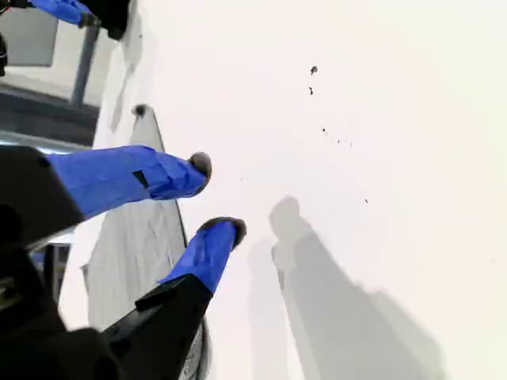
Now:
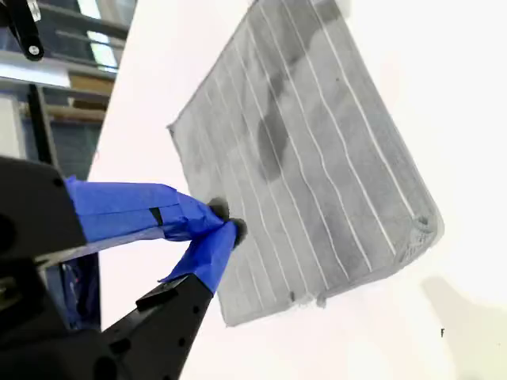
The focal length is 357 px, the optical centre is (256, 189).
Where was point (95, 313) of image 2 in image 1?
out of view
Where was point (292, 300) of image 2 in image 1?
out of view
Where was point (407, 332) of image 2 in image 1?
out of view
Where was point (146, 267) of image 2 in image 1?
out of view
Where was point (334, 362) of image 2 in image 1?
out of view
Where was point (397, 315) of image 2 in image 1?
out of view
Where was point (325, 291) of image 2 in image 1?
out of view
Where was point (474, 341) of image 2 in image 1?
out of view
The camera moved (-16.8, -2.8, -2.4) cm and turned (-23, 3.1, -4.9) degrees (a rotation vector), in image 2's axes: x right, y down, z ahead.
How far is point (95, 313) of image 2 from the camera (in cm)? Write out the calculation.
Match in image 1: out of view, so can't triangulate
Estimated depth ≈ 88.8 cm
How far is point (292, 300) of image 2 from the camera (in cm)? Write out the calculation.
Match in image 1: out of view, so can't triangulate
Estimated depth ≈ 35.3 cm
